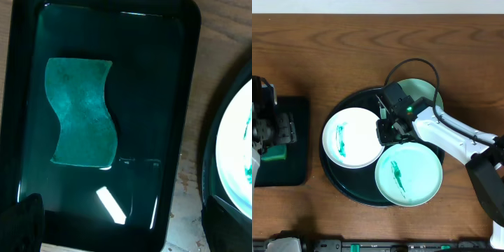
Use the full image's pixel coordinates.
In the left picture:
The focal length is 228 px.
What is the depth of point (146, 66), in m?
0.263
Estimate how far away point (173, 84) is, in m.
0.262
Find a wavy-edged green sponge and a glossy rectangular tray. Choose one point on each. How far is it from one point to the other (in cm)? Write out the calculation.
Wavy-edged green sponge: pixel (81, 111), depth: about 24.5 cm
Glossy rectangular tray: pixel (17, 105), depth: about 26.1 cm
Gap in the image plane: about 7.7 cm
Depth gap = 26.1 - 24.5 = 1.6 cm
Distance = sqrt(gap in the image plane^2 + depth gap^2) = sqrt(7.7^2 + 1.6^2) = 7.9 cm
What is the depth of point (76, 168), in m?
0.275
